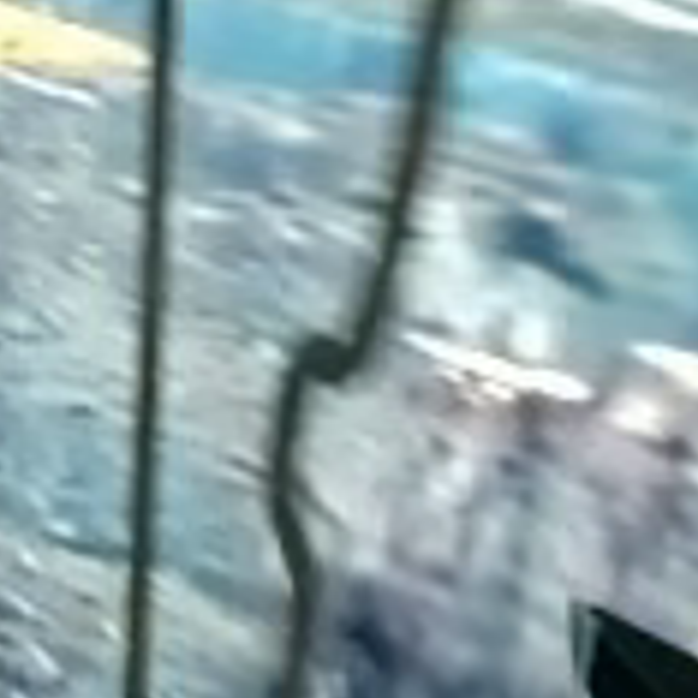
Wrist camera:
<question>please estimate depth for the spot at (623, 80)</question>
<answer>That's 203 millimetres.</answer>
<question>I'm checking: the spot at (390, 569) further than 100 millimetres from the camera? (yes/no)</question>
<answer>Yes.</answer>
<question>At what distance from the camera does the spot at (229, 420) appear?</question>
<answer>Roughly 229 millimetres.</answer>
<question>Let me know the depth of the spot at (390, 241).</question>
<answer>Looks like 217 millimetres.</answer>
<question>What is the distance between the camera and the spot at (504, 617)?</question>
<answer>Roughly 221 millimetres from the viewpoint.</answer>
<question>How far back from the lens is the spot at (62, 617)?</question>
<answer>It's 245 millimetres away.</answer>
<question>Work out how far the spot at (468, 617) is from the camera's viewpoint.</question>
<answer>Approximately 223 millimetres.</answer>
